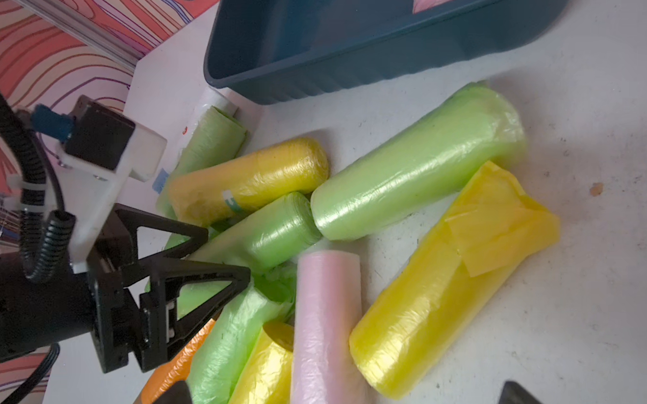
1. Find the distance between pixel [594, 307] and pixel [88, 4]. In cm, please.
92.5 cm.
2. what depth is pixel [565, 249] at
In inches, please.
7.1 in.
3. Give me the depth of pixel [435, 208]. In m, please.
0.240 m.
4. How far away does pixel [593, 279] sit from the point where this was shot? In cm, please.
16.9 cm.
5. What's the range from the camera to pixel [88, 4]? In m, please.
0.702 m.
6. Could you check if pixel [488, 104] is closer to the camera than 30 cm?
Yep.
